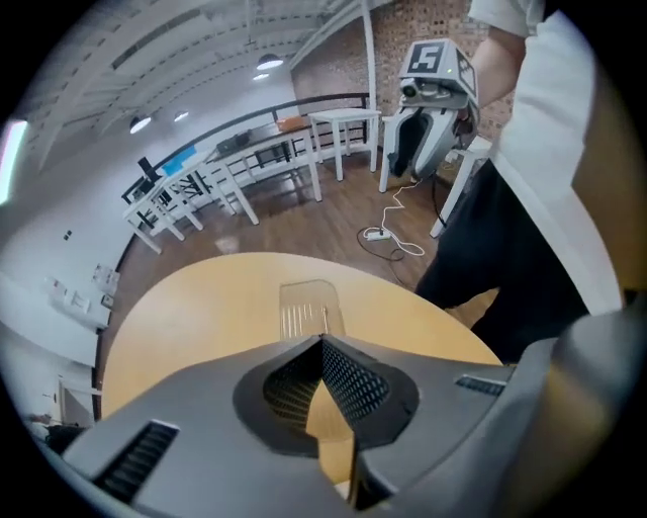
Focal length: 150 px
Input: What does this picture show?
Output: A wide-angle view from a gripper over a wooden table with a clear slotted utensil on it, while a person in a white top holds another gripper device nearby in a room with white tables and a wooden floor.
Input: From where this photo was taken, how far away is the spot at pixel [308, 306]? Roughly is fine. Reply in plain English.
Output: 0.21m or so.
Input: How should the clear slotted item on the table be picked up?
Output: Grip it gently by its plain, unslotted end and lift it slowly, so the thin slotted part doesn't bend or snap.
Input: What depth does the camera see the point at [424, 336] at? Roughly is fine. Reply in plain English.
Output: Roughly 0.16m from the viewpoint.
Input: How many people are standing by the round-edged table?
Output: There is one person standing by the table.
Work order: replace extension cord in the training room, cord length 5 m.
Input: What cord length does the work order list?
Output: 5 m
